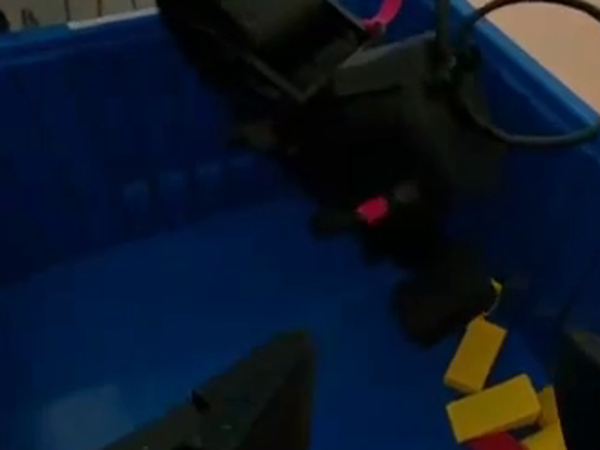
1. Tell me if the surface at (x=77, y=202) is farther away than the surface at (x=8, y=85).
yes
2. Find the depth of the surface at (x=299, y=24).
about 30.9 cm
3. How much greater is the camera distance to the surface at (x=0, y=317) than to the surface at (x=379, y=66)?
about 21.7 cm
